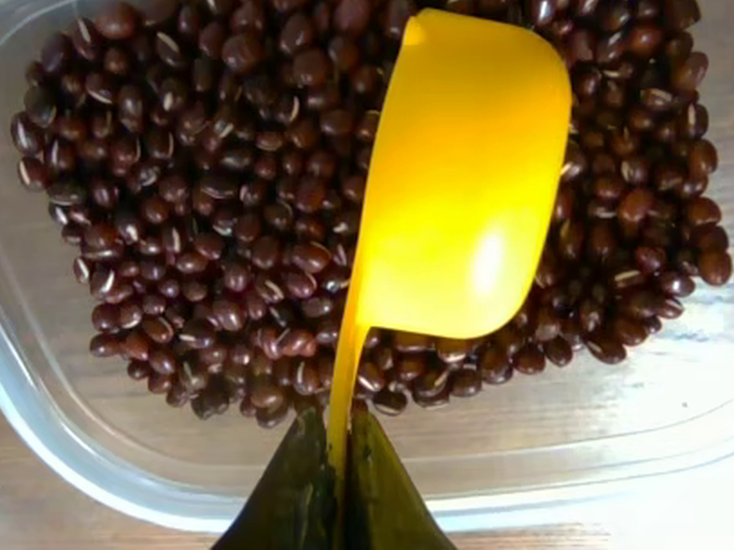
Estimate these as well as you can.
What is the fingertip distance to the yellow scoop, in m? 0.059
